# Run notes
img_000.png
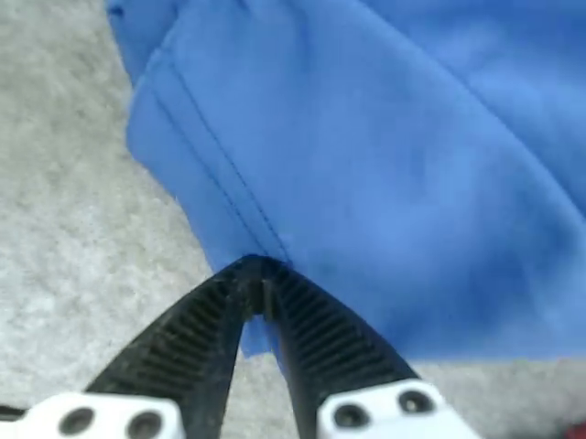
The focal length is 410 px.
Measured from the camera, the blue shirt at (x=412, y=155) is 10.8cm away.
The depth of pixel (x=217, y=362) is 9.2cm.
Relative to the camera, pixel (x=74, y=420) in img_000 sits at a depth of 7.4cm.
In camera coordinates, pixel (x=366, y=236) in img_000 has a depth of 12.1cm.
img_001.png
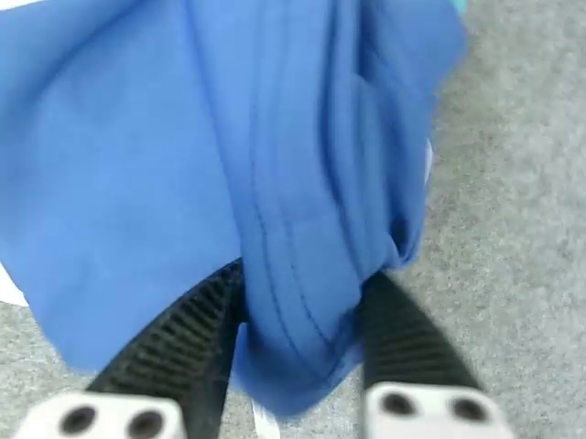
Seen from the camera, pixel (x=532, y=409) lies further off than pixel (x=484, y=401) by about 19.5cm.
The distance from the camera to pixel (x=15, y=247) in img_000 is 13.1cm.
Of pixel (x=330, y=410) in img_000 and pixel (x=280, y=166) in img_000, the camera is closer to pixel (x=330, y=410) in img_000.
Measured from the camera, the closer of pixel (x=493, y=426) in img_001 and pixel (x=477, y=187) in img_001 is pixel (x=493, y=426) in img_001.
